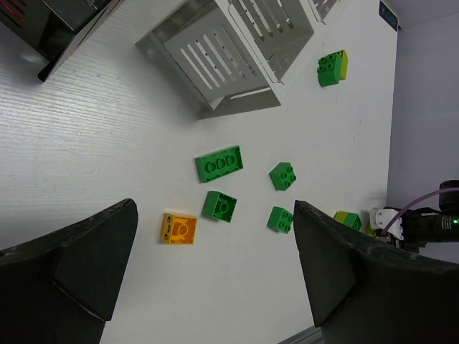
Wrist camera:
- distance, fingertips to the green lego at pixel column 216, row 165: 0.203 m
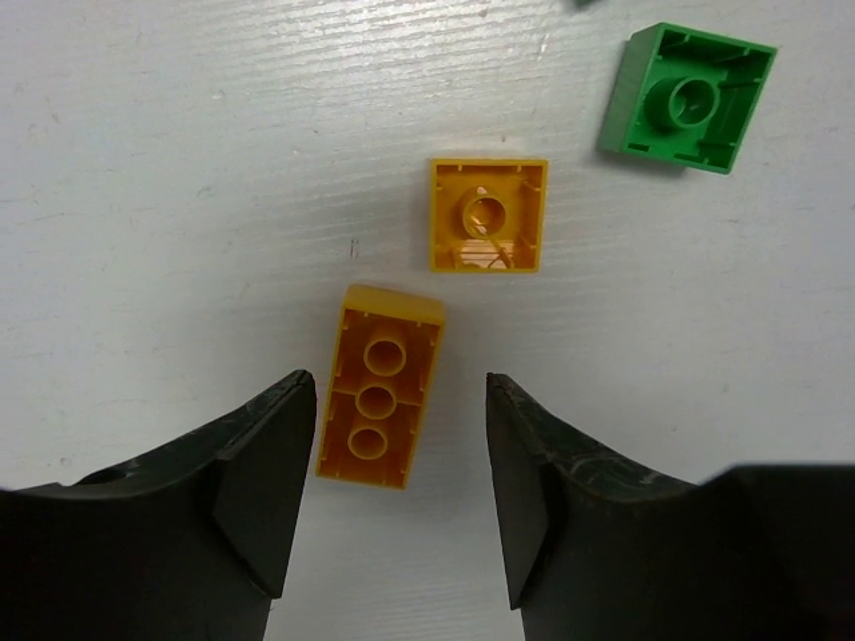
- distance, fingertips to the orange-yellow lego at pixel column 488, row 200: 0.058 m
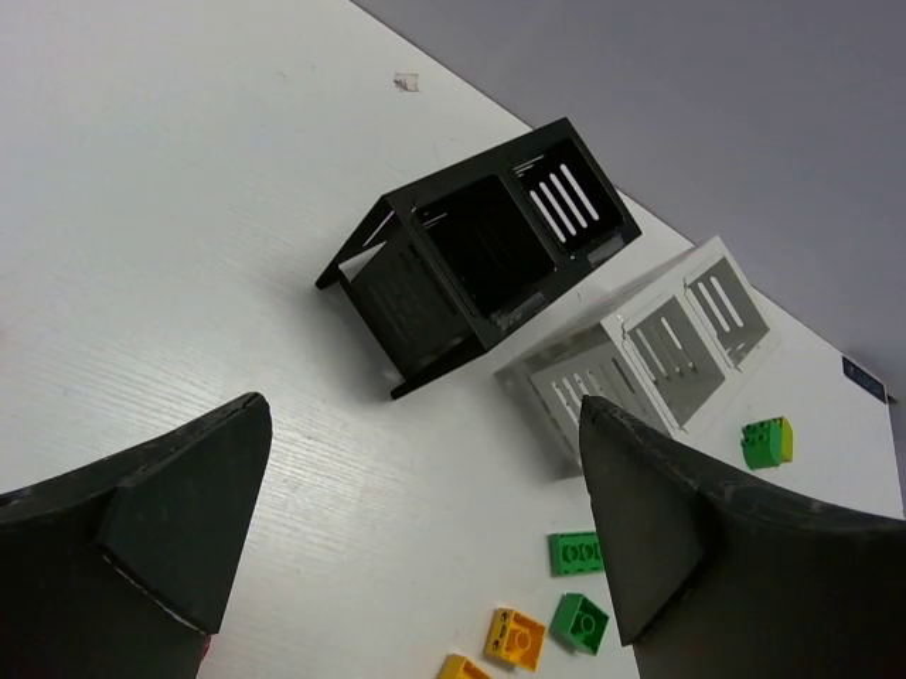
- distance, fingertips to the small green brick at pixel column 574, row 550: 0.354 m
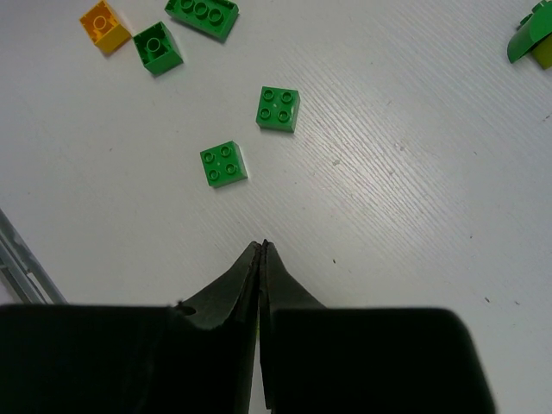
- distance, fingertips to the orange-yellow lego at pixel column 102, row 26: 0.310 m
